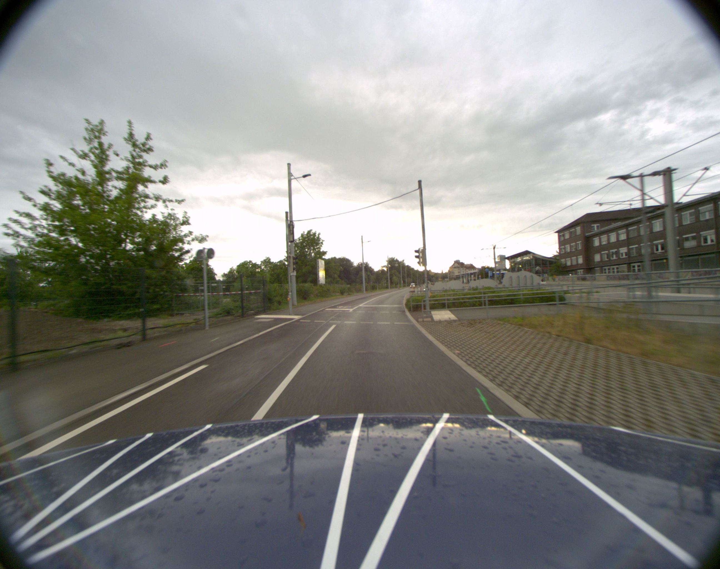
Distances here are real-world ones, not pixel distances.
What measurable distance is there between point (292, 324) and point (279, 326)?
68 cm

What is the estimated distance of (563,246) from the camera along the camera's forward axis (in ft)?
244

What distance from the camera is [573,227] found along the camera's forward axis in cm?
6878

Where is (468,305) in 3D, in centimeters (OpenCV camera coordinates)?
(584, 99, 1377)

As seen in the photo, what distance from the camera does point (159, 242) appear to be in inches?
572

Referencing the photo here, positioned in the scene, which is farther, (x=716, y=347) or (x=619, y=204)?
(x=619, y=204)

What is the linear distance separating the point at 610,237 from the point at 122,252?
8261 cm

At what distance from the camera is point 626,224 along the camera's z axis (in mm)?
52123

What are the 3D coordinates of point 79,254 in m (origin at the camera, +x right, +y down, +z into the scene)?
(-15.40, -1.80, 13.79)

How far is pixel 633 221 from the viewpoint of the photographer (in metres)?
50.3

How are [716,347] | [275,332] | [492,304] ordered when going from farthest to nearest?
1. [492,304]
2. [275,332]
3. [716,347]

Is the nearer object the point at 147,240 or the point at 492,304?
the point at 492,304

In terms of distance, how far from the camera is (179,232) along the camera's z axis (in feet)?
49.9

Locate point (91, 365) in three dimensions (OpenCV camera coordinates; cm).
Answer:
(-579, 168, 543)

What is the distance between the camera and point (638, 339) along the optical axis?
18.7 ft

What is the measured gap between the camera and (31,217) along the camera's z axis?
14441 mm

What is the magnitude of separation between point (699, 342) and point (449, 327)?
5384mm

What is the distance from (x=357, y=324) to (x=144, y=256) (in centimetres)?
1298

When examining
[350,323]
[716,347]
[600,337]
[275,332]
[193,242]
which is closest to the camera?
[716,347]

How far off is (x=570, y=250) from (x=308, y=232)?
72.5 m

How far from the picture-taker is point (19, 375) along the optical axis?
15.8ft

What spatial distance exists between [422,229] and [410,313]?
4667 millimetres

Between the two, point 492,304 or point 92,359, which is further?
point 492,304
